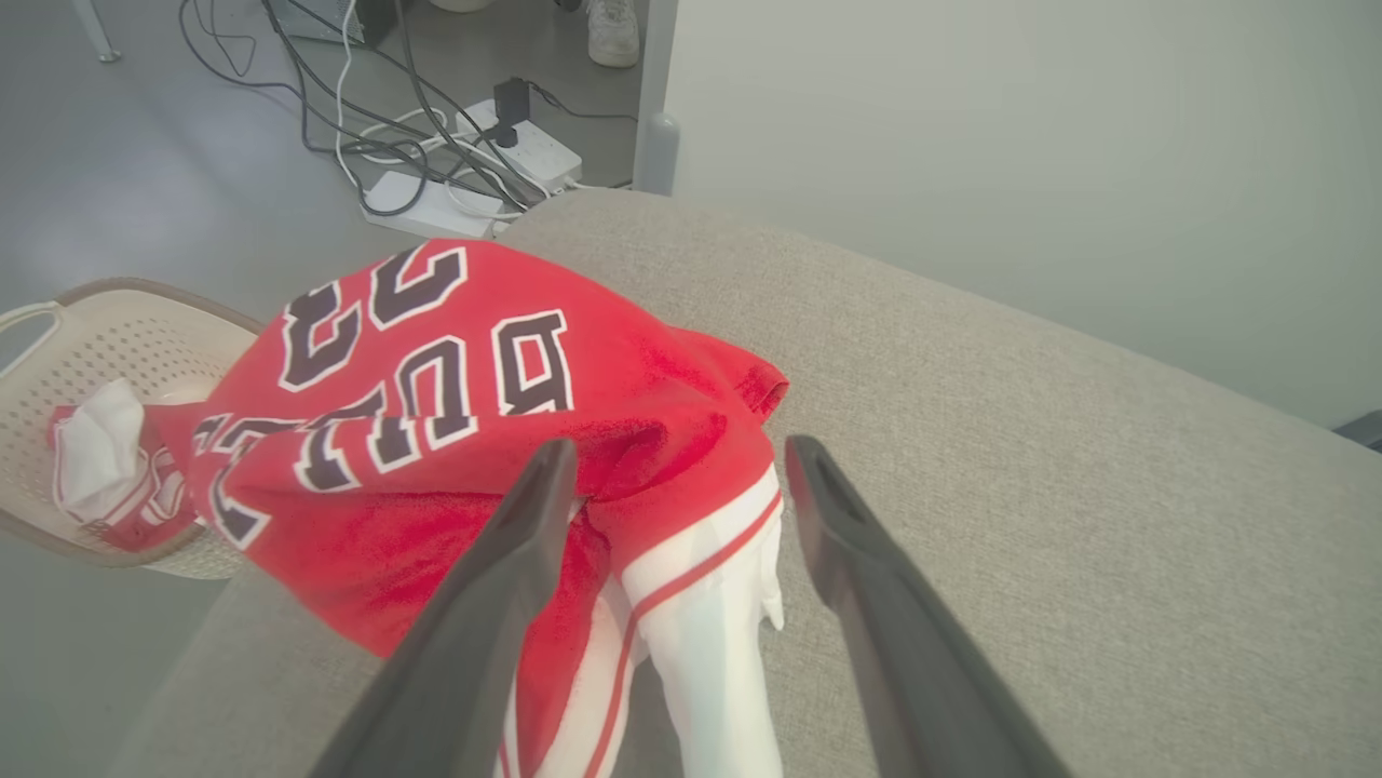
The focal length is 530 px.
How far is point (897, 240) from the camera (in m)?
0.66
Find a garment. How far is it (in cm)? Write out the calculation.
Pixel: (462, 354)
Edge pixels: (195, 503), (779, 513)
Size in pixels = sqrt((779 - 195)**2 + (513 - 503)**2) = 584 px
True size ~ 16.2 cm
Depth = focal length * true size / size in pixels = 530 * 16.2 / 584 = 14.7 cm
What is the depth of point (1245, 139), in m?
0.45
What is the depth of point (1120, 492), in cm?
27.4
